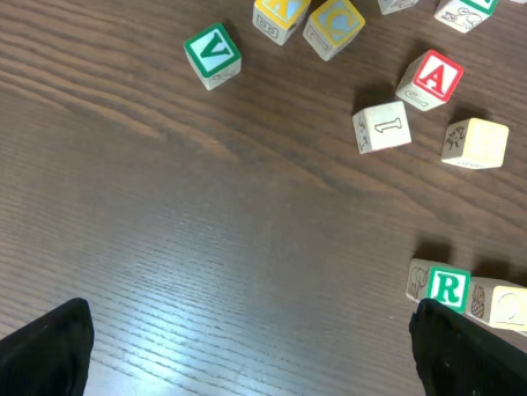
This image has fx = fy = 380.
Query: I'm wondering whether the pale block near <380, 122> is less wide than 7 cm. (yes/no)
Result: Yes
Query: What's the depth to the pale block near <380, 122> in cm?
Result: 26.2
